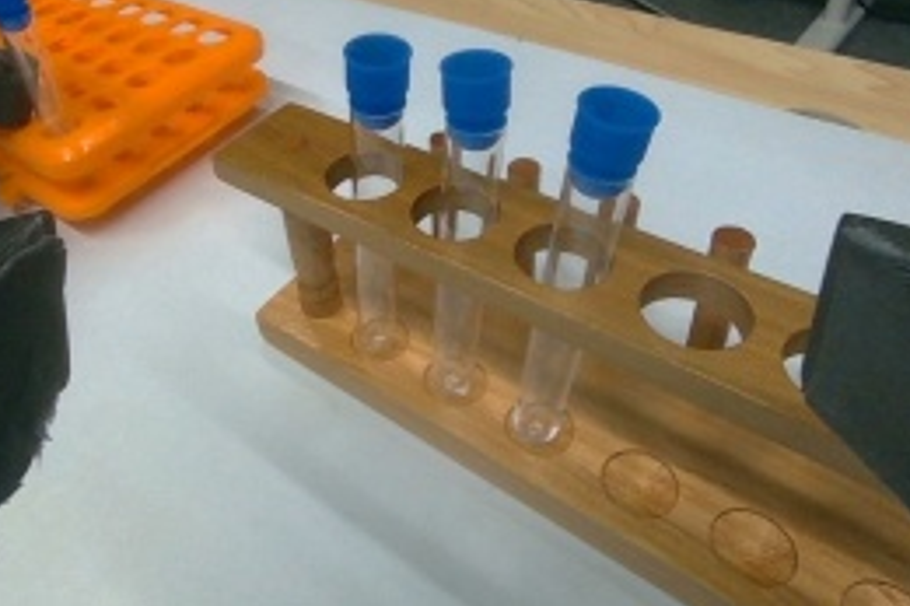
[request] Before grasping, the arm should get the wooden tube rack at pixel [698, 478] into the image centre. Should the camera yaw left or right?
[reply] Right.
[request] If a line-scan sensor read this frame column by column starting from the right edge, which would it capture first, the blue-capped test tube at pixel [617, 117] or the blue cap at pixel [474, 68]?
[reply] The blue-capped test tube.
[request] Does dragging the wooden tube rack at pixel [698, 478] leftward take it away from the middle of the image?
[reply] No.
[request] If some code reports x(the blue-capped test tube) < x(the blue cap at pixel [474, 68]) for this photo, which way across the image, right or left, does its x-axis run?
[reply] Left.
